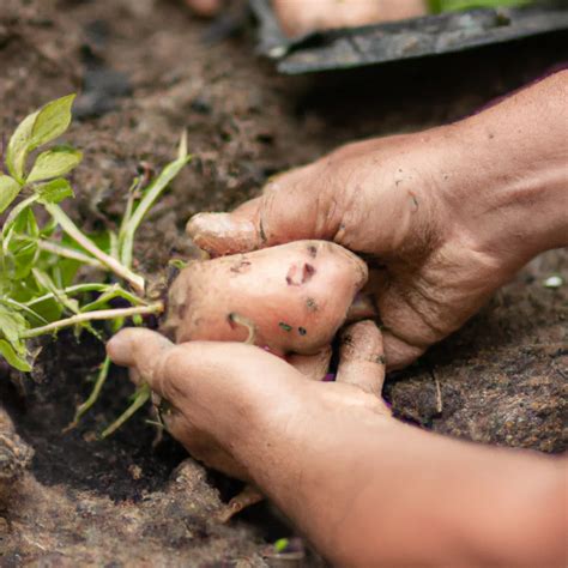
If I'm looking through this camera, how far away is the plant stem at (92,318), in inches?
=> Roughly 23.5 inches.
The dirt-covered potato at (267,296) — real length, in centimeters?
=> It comes to about 9.9 centimeters.
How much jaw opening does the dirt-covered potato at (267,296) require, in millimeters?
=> That'd be about 52 millimeters.
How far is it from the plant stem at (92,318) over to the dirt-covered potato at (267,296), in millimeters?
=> It comes to 99 millimeters.
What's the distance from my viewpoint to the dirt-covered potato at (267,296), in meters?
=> Estimated at 0.562 meters.
